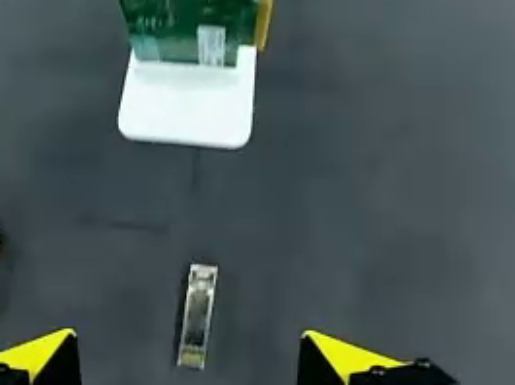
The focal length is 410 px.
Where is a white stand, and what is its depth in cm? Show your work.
Location: (185, 105)
Edge pixels: (122, 92), (254, 99)
Span in the image = sqrt((254 - 122)**2 + (99 - 92)**2) = 132 px
Physical span ~ 8.1 cm
Depth = focal length * physical span / span in the image = 410 * 8.1 / 132 = 25.2 cm
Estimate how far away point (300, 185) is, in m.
0.235
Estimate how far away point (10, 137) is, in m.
0.249
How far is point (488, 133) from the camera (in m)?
0.241
